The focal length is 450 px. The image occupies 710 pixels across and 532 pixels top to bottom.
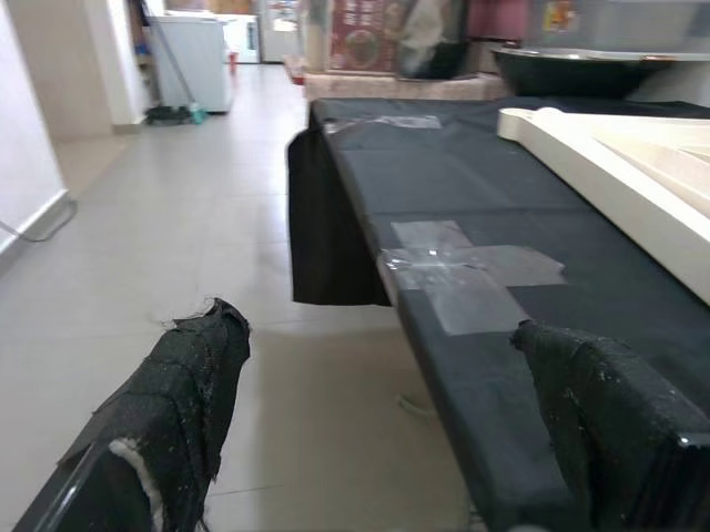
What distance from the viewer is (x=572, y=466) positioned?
0.267 ft

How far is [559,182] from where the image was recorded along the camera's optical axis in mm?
485

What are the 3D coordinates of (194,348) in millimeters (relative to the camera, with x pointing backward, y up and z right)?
(-80, -15, -29)

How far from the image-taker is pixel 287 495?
2.832 feet

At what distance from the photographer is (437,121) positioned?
2.317 ft

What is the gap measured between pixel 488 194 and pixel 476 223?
7.5 cm

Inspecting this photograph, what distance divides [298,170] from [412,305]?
0.709m

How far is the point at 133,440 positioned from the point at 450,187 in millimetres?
427

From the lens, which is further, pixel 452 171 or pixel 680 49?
pixel 680 49

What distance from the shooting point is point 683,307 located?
0.286 metres

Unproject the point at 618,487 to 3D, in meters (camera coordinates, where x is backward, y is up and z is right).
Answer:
(-0.069, -0.035, 0.040)

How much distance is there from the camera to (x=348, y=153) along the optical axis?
1.818ft

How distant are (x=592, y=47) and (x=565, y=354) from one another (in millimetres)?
1018

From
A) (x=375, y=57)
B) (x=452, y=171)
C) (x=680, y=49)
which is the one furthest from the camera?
(x=375, y=57)

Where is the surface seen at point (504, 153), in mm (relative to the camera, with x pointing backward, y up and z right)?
(-574, 139, 184)

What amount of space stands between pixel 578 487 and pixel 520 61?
1.044 m

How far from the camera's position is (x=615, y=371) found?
0.072 m

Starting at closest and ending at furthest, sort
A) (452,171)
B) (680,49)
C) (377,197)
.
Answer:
1. (377,197)
2. (452,171)
3. (680,49)

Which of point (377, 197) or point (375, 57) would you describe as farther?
point (375, 57)

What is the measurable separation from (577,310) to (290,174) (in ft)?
2.537

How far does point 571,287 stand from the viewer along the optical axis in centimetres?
30.0

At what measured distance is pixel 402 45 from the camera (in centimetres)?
114.8
